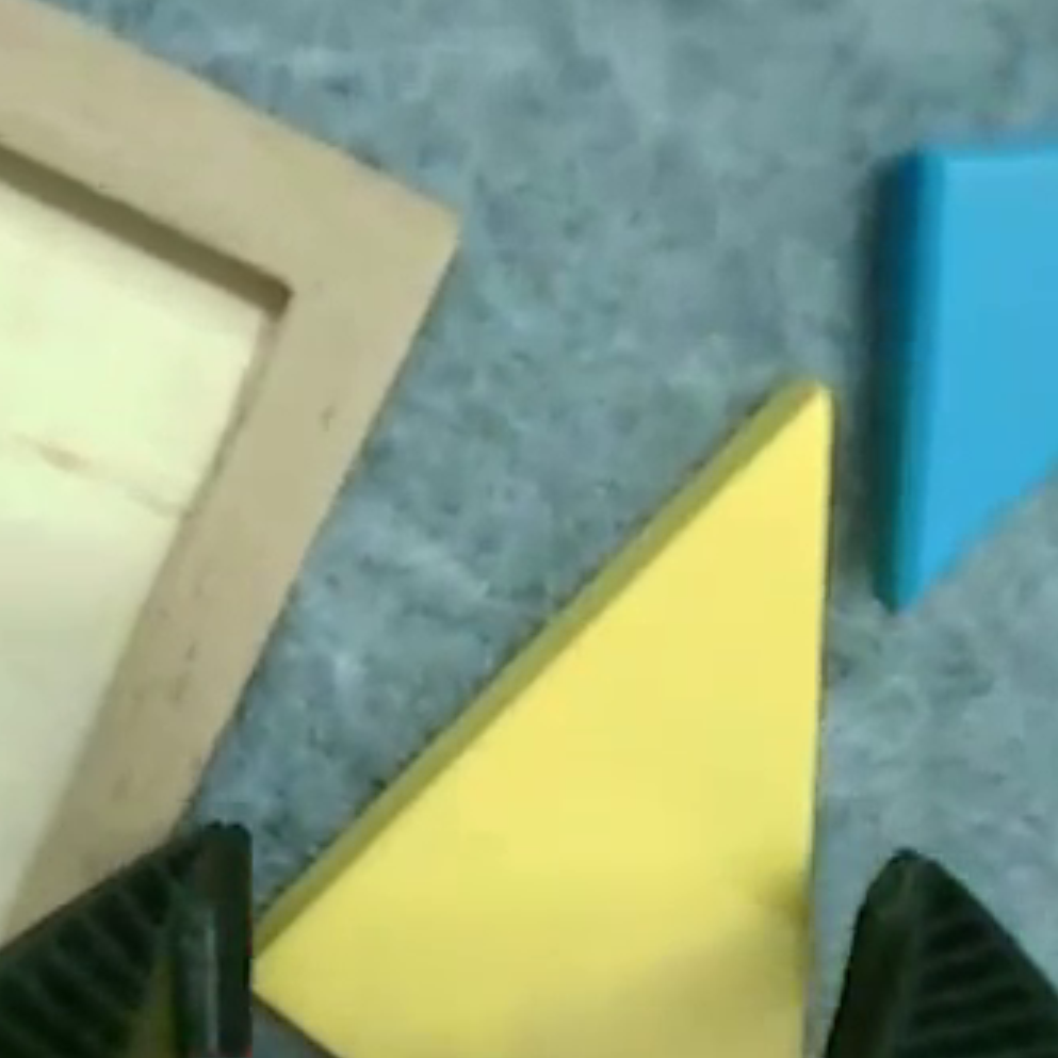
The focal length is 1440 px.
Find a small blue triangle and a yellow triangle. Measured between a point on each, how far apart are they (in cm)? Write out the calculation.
Small blue triangle: at (1053, 270), depth: about 10.3 cm
Yellow triangle: at (548, 947), depth: about 12.1 cm
Offset across the image: about 6.2 cm
Depth offset = 12.1 - 10.3 = 1.8 cm
Total distance = sqrt(offset across the image^2 + depth offset^2) = sqrt(6.2^2 + 1.8^2) = 6.5 cm
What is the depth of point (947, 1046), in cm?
9.2
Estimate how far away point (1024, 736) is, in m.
0.124
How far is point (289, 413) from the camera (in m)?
0.107
